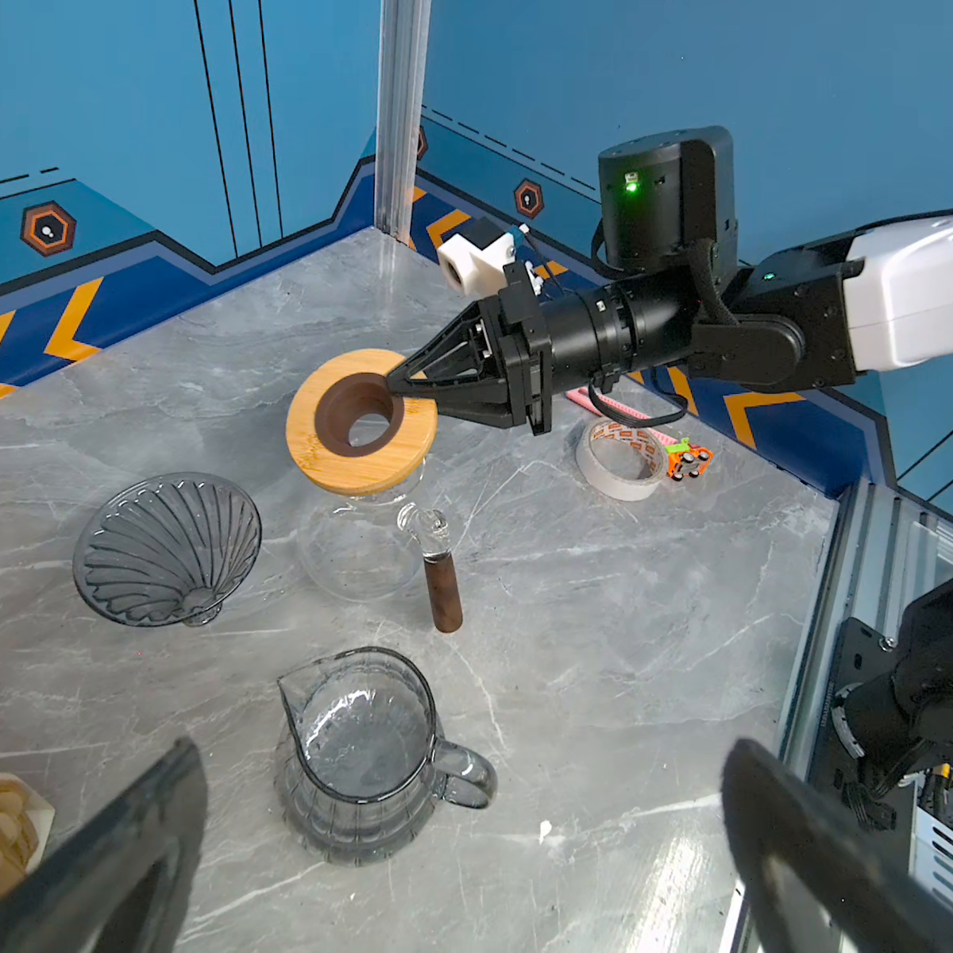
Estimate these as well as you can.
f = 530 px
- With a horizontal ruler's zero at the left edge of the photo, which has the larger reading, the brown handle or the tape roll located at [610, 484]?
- The tape roll
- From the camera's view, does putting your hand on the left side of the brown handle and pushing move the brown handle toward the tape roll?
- Yes
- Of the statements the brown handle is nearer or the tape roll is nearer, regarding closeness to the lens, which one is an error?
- The tape roll is nearer
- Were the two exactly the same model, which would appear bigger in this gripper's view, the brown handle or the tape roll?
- The brown handle
